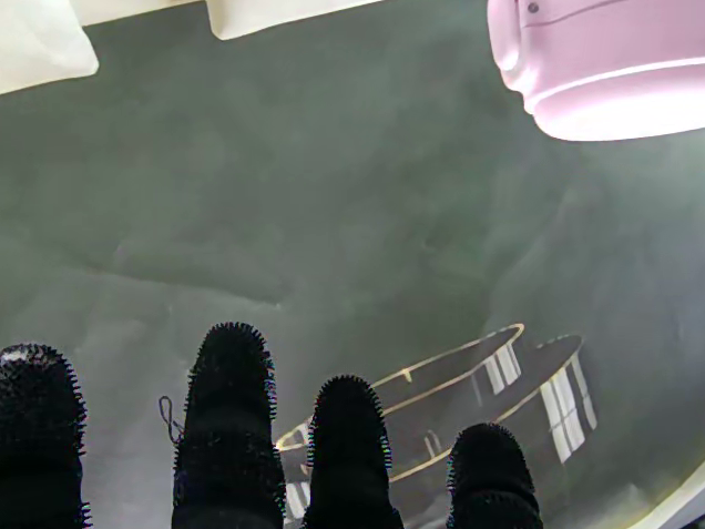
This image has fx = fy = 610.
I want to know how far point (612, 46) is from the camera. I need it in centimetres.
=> Point (612, 46) sits about 14.6 centimetres away.
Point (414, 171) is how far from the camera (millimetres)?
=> About 756 millimetres.
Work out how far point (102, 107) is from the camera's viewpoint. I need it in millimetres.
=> The depth is 560 millimetres.
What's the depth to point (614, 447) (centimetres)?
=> I'd say 95.4 centimetres.
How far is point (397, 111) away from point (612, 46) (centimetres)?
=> Just about 60.5 centimetres.
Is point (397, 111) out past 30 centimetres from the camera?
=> yes
